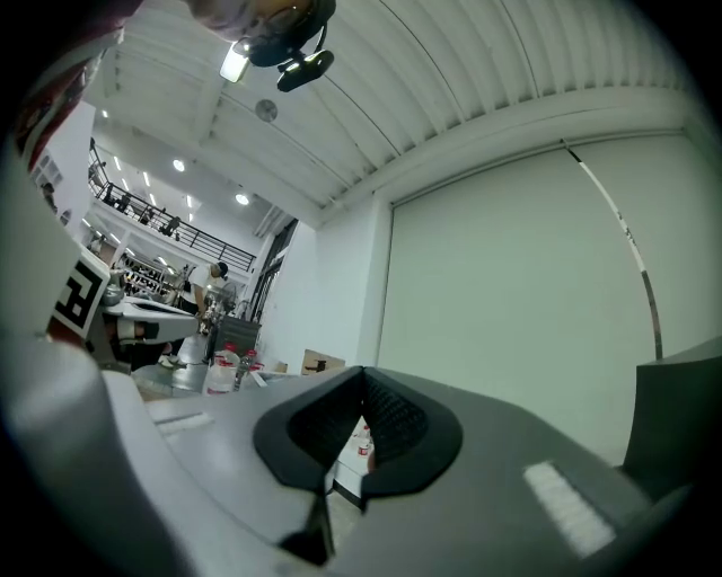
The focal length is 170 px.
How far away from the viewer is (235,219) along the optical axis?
524.7 centimetres

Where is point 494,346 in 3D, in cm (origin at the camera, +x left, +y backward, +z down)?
(-67.8, -73.0, 31.5)

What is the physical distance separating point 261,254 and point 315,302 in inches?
204.13

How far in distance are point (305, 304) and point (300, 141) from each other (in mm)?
1759

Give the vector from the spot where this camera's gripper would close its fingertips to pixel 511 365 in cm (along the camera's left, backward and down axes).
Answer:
(-73.4, -53.0, 34.0)

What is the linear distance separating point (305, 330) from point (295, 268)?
3.985ft

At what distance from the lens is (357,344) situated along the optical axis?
1117 millimetres

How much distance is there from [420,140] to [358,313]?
5.487 feet

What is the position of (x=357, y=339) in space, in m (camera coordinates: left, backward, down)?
(0.046, -1.132, 0.368)

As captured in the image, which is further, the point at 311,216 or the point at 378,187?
the point at 311,216

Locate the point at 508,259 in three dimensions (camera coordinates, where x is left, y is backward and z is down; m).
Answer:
(-0.843, -0.816, -0.153)

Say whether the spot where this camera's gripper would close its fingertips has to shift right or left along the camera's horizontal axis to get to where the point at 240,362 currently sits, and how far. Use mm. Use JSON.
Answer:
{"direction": "left", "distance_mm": 1290}

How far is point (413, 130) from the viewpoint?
1190 mm

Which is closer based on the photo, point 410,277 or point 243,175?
point 410,277

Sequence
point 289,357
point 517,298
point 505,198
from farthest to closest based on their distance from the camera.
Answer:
point 289,357 → point 505,198 → point 517,298

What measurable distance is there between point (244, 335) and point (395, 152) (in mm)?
2559

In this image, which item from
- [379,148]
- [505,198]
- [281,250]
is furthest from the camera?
[281,250]

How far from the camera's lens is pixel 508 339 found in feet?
2.279

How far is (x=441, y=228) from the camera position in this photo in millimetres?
1220

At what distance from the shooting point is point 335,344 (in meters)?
1.263

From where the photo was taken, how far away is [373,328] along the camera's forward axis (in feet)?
4.107

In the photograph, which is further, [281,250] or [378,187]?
[281,250]

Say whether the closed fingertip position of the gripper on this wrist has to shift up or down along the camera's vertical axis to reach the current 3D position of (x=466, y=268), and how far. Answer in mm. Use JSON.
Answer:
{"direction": "up", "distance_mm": 162}

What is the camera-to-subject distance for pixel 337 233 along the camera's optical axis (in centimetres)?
192.8

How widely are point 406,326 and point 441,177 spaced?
135.4 centimetres

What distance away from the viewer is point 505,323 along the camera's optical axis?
2.387 feet

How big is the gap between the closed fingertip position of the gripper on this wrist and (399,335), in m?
1.119
